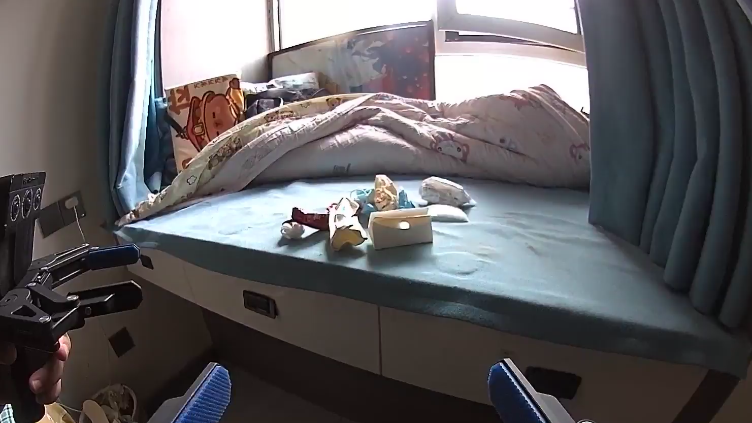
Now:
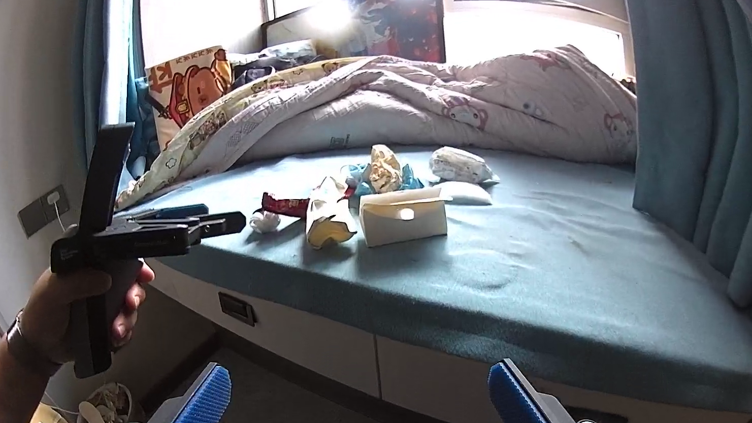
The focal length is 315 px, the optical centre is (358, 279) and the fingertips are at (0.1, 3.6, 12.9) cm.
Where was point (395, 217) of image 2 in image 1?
[396, 227]
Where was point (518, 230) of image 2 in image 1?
[487, 239]
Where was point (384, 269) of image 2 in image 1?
[388, 263]
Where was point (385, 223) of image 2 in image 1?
[388, 232]
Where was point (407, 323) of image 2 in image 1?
[405, 297]
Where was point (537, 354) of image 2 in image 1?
[495, 313]
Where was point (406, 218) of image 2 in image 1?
[403, 228]
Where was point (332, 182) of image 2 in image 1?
[347, 202]
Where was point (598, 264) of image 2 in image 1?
[547, 261]
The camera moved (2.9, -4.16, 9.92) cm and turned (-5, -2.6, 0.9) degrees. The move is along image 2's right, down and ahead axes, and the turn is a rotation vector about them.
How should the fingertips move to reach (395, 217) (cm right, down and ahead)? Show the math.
Match in image 1: (396, 227)
Lens distortion: too large to triangulate
Depth ≈ 27.1 cm
Right of the camera = (x - centre x) * depth / focal length = (395 - 358) * 27.1 / 315 = 3.2 cm
Down from the camera = (y - centre y) * depth / focal length = (217 - 279) * 27.1 / 315 = -5.3 cm
Offset = (right, down, depth) - fingertips = (3.2, -5.3, 27.1) - (0.1, 3.6, 12.9) = (3.1, -8.9, 14.2) cm
Between the fingers? no
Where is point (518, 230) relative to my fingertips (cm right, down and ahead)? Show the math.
Match in image 1: (487, 239)
Lens distortion: too large to triangulate
Depth ≈ 28.7 cm
Right of the camera ≈ 16.2 cm
Down from the camera ≈ -5.0 cm
Offset = (right, down, depth) - fingertips = (16.2, -5.0, 28.7) - (0.1, 3.6, 12.9) = (16.1, -8.6, 15.8) cm
Between the fingers? no
